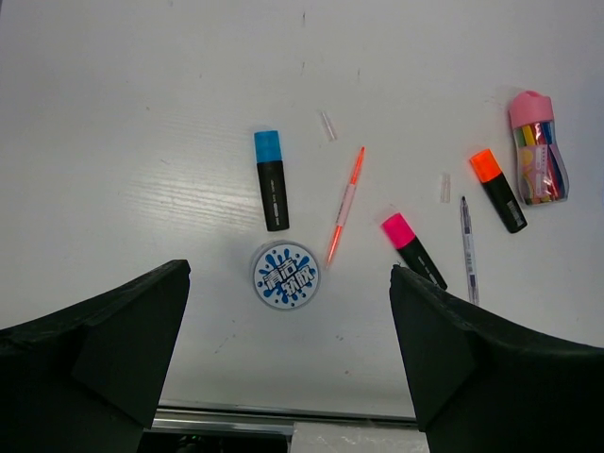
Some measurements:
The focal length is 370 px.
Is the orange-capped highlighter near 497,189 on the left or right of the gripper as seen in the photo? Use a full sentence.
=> To line up with the orange-capped highlighter near 497,189, the gripper must shift right.
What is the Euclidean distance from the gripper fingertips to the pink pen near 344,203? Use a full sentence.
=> Measured at the fingertips, my distance to the pink pen near 344,203 is 0.272 metres.
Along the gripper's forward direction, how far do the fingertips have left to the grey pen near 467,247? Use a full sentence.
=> Counting only the direction the gripper points, the grey pen near 467,247 is ahead of the jaw tips by 0.181 metres.
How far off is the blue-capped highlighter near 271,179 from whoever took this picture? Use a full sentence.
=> The camera is separated from the blue-capped highlighter near 271,179 by 0.388 metres.
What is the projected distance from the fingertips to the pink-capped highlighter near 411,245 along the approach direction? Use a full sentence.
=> The forward offset of the pink-capped highlighter near 411,245 from the gripper's fingertips along the gripper's pointing direction is 0.167 metres.
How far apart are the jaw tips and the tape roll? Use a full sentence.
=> Measured at the fingertips, my distance to the tape roll is 0.187 metres.
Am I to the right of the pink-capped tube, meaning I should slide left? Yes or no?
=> no
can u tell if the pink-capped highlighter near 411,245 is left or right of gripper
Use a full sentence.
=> To line up with the pink-capped highlighter near 411,245, the gripper must shift right.
